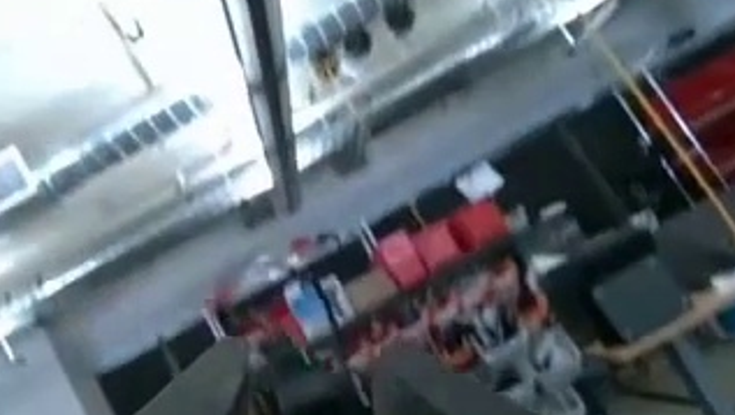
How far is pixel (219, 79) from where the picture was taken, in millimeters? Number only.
4336
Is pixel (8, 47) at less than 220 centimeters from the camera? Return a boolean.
false
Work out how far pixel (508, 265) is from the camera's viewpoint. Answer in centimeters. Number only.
247.1
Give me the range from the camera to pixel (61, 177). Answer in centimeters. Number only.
409.3
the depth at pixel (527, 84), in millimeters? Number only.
5180
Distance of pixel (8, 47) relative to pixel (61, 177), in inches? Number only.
42.8
